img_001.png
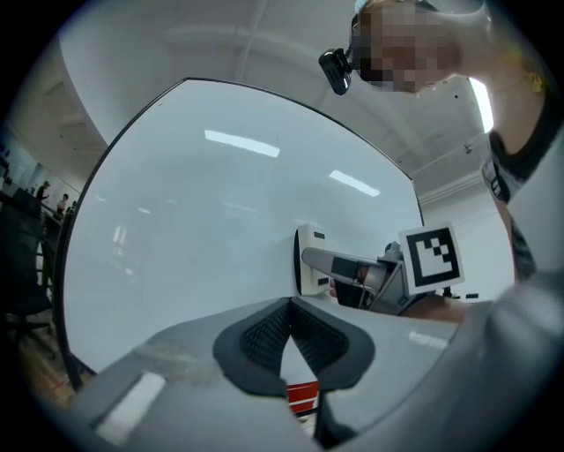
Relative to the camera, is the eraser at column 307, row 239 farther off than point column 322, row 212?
no
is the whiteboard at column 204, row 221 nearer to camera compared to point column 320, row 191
yes
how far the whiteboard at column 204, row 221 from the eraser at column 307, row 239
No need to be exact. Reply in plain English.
The estimated distance from the eraser at column 307, row 239 to the whiteboard at column 204, row 221 is 18 cm.
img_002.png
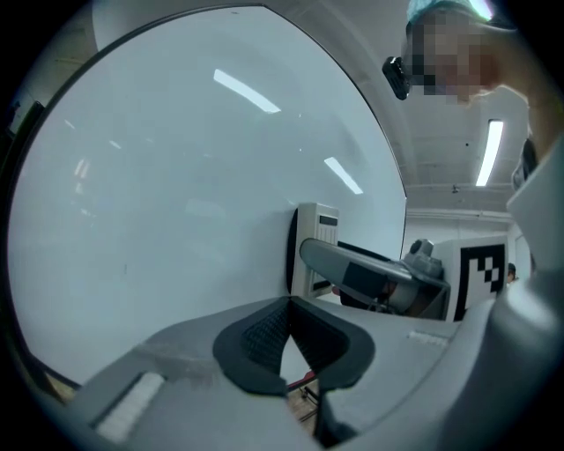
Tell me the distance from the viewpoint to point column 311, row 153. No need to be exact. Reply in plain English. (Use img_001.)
Point column 311, row 153 has a depth from the camera of 34 cm.
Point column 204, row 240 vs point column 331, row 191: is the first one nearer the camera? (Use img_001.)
yes
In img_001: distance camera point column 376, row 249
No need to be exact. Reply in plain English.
The range from the camera to point column 376, row 249 is 35 cm.
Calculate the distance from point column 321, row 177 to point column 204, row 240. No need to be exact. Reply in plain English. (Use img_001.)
The vector from point column 321, row 177 to point column 204, row 240 has a length of 31 cm.
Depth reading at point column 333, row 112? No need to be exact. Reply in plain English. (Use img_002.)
The estimated depth of point column 333, row 112 from the camera is 23 cm.
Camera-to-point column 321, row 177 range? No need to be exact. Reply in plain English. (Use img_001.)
Looking through the camera, point column 321, row 177 is about 33 cm away.
